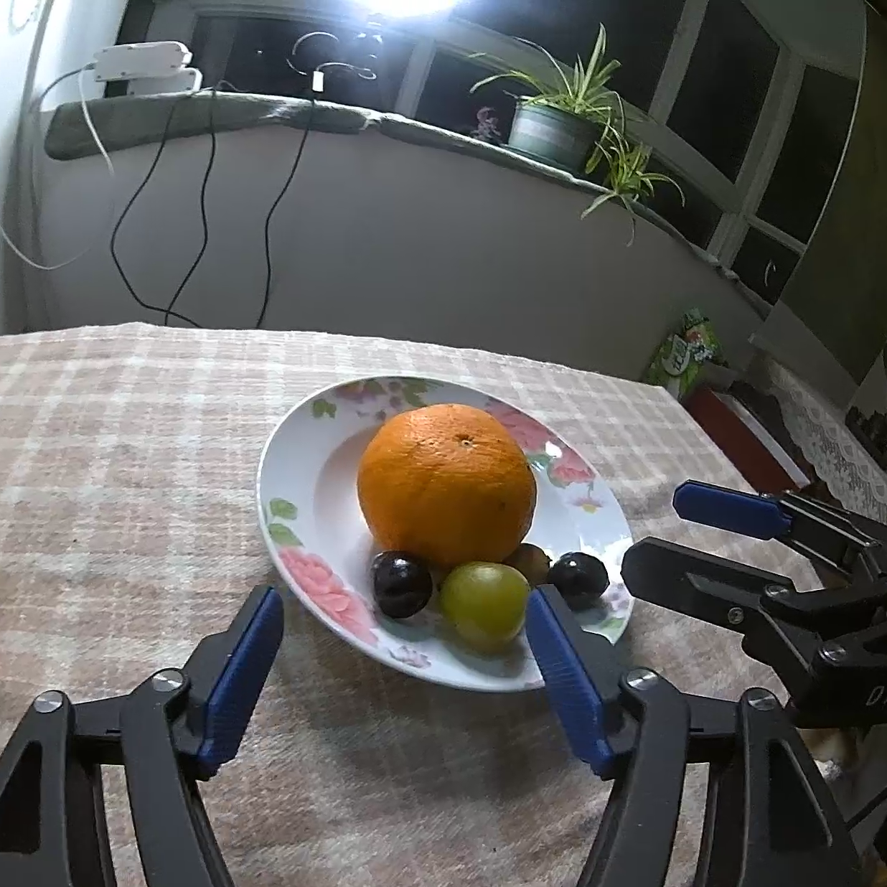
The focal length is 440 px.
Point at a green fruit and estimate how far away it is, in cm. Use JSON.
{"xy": [485, 603], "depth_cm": 14.0}
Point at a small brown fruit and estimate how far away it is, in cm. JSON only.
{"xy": [530, 557], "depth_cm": 18.1}
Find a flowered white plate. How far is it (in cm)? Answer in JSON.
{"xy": [298, 460], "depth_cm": 19.0}
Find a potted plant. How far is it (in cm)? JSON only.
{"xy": [545, 133], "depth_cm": 51.4}
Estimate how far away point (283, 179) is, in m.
0.437
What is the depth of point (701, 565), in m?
0.103
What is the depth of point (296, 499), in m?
0.176
